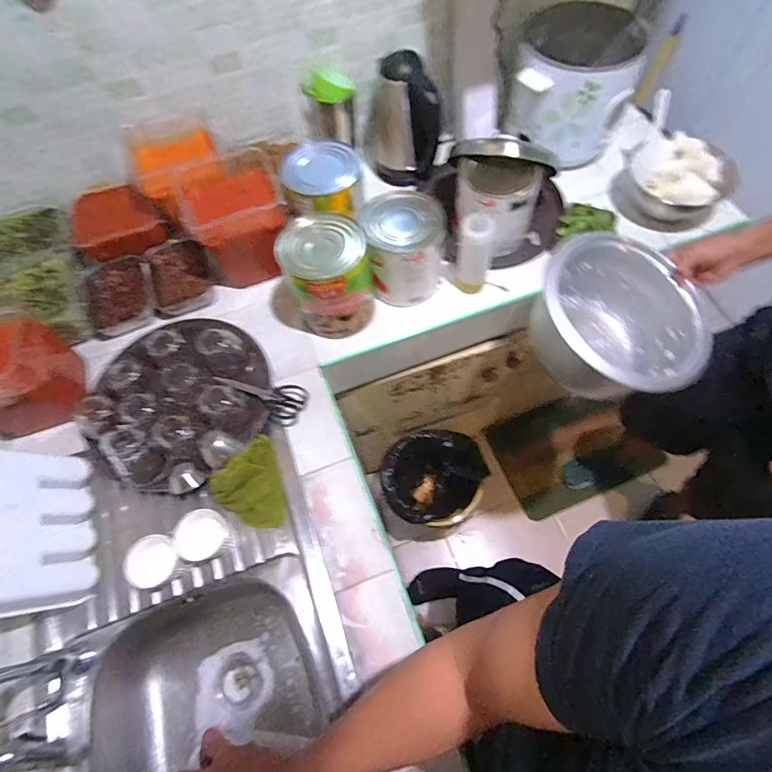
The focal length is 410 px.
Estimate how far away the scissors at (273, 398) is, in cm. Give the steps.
Edge pixels: (215, 376), (290, 425)
Real size parallel to the image plane ≈ 16.3 cm
Size in pixels = √((290 - 215)² + (425 - 376)²) = 90 px
Depth = focal length · real size / size in pixels = 410 · 16.3 / 90 = 74.3 cm
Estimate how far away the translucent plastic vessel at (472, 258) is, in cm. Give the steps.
Edge pixels: (478, 212), (470, 294)
Real size parallel to the image plane ≈ 15.8 cm
Size in pixels = √((478 - 470)² + (294 - 212)²) = 82 px
Depth = focal length · real size / size in pixels = 410 · 15.8 / 82 = 79.0 cm
